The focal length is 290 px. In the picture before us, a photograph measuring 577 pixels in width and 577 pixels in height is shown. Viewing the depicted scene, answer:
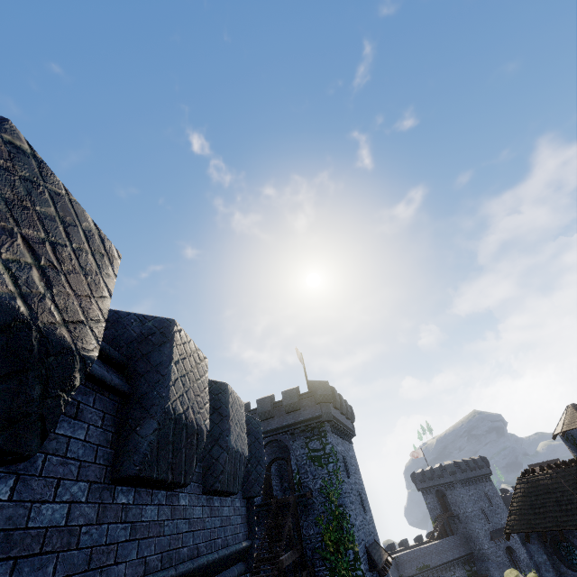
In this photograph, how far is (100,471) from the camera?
8.91 ft

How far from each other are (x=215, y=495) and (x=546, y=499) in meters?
29.2

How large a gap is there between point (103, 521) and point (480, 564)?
71812 mm

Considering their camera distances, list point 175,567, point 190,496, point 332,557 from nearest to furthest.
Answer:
point 175,567
point 190,496
point 332,557

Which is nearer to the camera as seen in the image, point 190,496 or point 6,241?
point 6,241

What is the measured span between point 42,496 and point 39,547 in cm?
31

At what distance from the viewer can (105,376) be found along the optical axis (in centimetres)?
293

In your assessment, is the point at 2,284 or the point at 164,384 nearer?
the point at 2,284

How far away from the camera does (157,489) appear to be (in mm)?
3557

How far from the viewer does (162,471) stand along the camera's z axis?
3207 millimetres

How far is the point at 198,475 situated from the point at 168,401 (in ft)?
7.97

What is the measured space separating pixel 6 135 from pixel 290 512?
78.8 ft

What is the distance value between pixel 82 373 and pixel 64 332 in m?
0.36

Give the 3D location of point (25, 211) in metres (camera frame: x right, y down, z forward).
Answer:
(-1.70, -0.50, 1.87)

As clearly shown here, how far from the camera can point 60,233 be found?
7.02 ft

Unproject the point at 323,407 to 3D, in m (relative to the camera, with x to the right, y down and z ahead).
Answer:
(2.89, 9.88, 24.05)

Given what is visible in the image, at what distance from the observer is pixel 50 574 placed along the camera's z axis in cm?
206

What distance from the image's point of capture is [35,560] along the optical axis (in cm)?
198

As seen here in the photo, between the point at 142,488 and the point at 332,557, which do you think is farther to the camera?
the point at 332,557

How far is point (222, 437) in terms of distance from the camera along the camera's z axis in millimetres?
5238

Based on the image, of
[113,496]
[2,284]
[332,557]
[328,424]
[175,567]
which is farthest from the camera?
[328,424]

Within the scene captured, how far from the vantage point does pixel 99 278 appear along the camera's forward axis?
2479 millimetres

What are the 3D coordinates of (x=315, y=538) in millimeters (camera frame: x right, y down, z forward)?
(1909, 17371, 20031)
